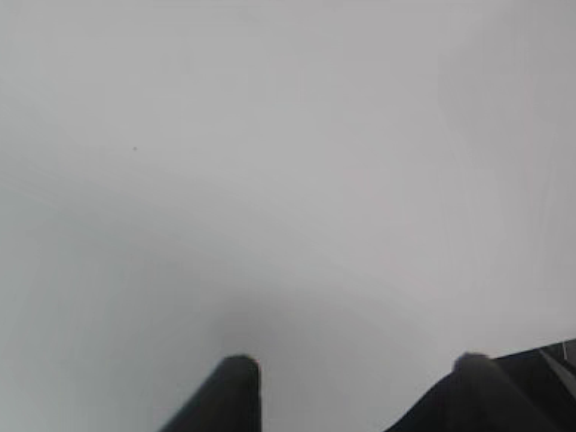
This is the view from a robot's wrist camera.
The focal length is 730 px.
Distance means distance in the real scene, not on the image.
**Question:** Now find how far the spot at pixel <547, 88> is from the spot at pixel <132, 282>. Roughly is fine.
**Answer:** Around 20 cm

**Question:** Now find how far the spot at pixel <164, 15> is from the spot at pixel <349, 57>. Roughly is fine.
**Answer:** Around 8 cm

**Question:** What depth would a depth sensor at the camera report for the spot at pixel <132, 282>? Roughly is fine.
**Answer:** Around 31 cm

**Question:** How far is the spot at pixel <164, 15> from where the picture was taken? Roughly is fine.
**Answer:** Around 30 cm

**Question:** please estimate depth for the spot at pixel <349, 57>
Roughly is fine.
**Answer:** Around 31 cm

